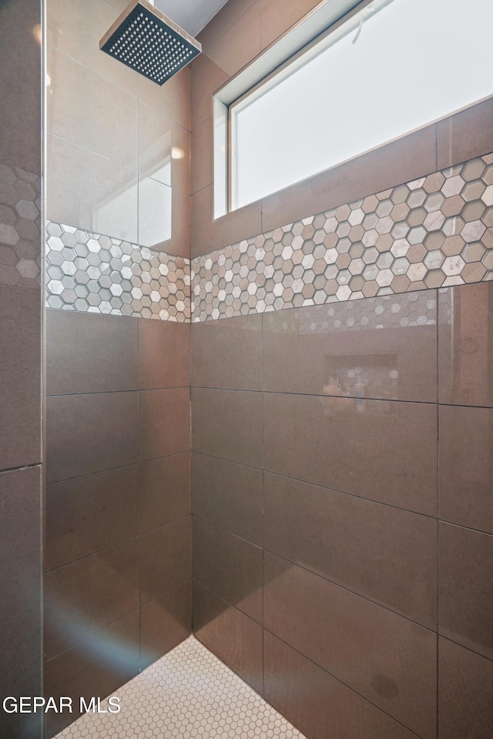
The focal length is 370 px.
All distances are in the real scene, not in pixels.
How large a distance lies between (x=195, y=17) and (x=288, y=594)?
240cm

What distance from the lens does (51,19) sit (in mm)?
1281

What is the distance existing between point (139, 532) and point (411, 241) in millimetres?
1479

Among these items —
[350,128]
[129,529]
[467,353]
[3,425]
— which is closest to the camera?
[3,425]

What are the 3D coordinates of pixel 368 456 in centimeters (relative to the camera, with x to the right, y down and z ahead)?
(37, 26, 113)

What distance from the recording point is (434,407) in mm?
1002

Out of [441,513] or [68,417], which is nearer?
[441,513]

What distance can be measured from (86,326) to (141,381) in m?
0.31

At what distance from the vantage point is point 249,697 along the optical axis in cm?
146

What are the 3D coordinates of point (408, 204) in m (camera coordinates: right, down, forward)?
(0.45, -0.46, 1.04)

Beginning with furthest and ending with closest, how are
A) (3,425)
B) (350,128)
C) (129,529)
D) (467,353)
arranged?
(129,529) → (350,128) → (467,353) → (3,425)

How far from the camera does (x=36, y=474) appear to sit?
1.60ft

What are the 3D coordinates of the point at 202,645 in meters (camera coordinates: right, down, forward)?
(-0.20, 1.27, 1.72)

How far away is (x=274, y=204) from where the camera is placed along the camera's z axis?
139 centimetres

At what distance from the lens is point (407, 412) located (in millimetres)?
1052

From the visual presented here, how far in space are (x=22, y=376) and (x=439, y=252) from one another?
100 centimetres

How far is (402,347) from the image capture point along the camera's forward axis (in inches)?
41.6

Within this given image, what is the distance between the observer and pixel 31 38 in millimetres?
485

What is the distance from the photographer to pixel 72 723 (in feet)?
4.41

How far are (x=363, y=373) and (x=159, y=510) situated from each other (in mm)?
1083

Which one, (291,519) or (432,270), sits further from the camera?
(291,519)

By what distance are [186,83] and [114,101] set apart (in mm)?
467

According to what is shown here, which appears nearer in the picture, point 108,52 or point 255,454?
point 108,52
